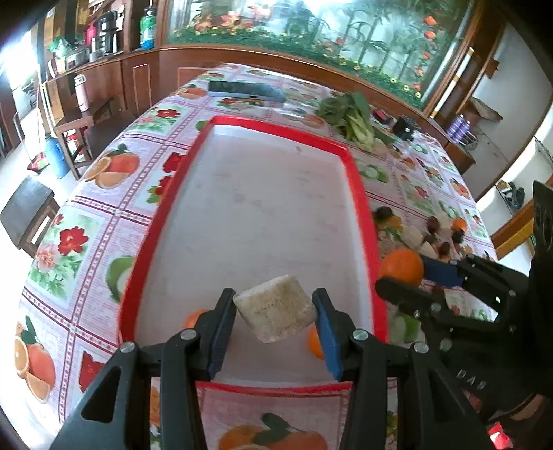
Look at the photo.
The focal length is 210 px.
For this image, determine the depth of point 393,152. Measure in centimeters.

I'd say 38.7 cm.

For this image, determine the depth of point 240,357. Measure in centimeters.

I'd say 14.0 cm.

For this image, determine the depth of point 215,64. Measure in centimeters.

I'd say 86.8 cm.

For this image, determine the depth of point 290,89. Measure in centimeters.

I'd say 43.0 cm.

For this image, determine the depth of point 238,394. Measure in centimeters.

I'd say 12.6 cm.

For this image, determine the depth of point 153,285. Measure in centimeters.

I'd say 14.8 cm.

